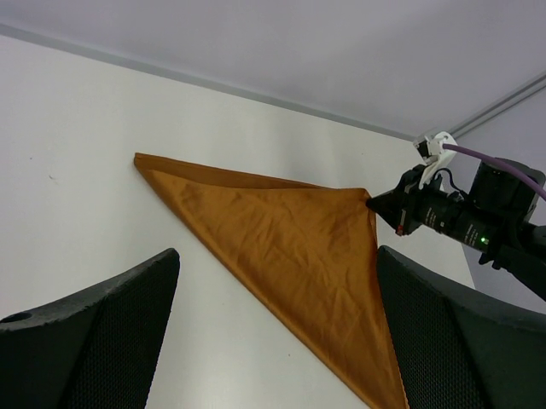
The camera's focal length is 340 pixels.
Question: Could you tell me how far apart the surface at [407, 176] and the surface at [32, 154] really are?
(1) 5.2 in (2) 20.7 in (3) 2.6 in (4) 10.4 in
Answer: (2)

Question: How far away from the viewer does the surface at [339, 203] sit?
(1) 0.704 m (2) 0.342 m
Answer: (1)

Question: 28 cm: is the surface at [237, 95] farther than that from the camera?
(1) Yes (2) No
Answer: (1)

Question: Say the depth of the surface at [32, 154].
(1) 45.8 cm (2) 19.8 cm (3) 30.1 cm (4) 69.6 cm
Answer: (1)

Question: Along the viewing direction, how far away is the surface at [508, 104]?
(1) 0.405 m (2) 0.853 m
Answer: (2)

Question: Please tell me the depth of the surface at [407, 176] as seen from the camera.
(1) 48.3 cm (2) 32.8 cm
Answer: (1)

